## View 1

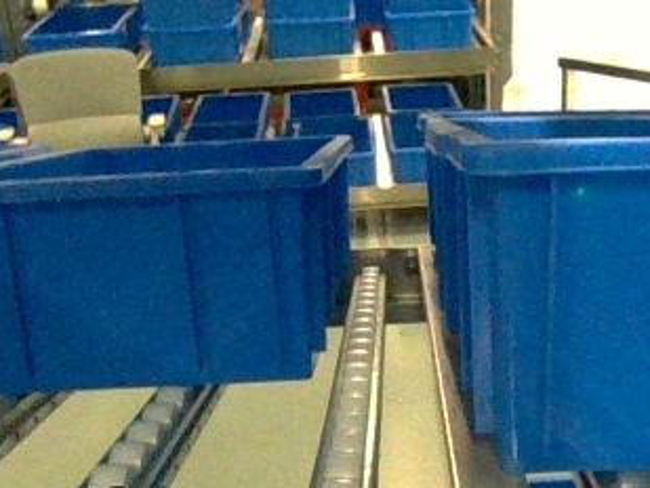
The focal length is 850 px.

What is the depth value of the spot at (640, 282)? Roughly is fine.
16 inches

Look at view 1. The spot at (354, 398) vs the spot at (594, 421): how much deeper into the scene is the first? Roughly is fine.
9 inches

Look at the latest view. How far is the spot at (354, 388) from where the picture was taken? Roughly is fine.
26 inches

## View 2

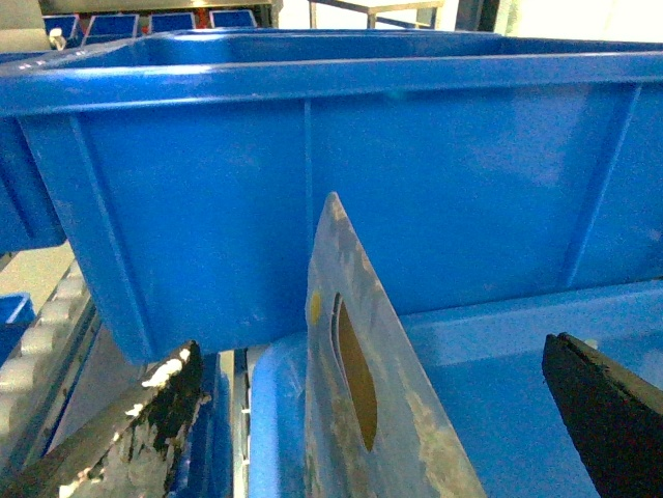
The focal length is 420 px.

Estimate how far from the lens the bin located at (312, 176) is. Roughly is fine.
8 inches

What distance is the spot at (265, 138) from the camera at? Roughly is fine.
8 inches

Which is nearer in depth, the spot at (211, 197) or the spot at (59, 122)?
the spot at (59, 122)

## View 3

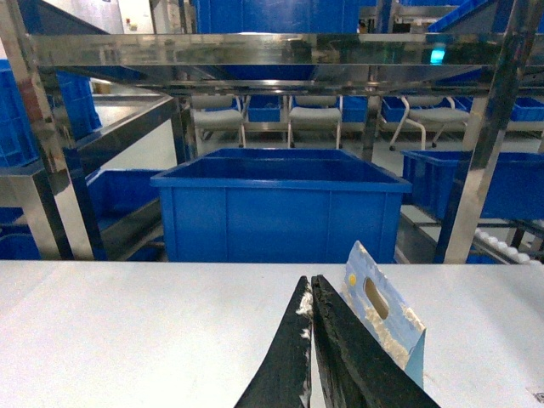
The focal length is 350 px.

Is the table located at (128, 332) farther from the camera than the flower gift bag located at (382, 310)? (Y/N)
Y

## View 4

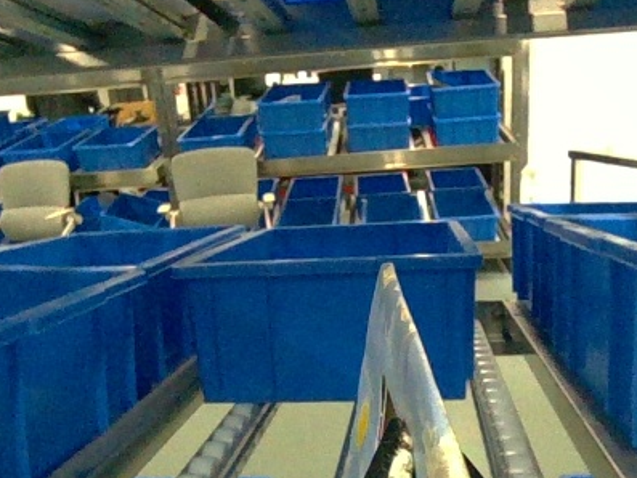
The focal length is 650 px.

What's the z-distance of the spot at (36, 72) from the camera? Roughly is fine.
45 inches

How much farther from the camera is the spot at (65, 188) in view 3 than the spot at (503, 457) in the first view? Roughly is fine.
5 inches

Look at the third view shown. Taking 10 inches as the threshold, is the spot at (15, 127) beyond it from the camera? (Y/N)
Y

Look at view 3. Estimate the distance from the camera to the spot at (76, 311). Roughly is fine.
19 inches

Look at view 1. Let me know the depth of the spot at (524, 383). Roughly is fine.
16 inches

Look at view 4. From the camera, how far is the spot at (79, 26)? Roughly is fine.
41 inches

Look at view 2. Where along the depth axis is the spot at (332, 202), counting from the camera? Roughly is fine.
6 inches

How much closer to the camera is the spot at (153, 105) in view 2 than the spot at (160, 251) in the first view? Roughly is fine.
19 inches

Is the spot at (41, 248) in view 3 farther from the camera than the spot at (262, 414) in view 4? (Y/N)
N

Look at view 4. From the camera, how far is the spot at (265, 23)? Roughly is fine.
39 inches

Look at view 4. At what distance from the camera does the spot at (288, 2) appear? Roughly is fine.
39 inches

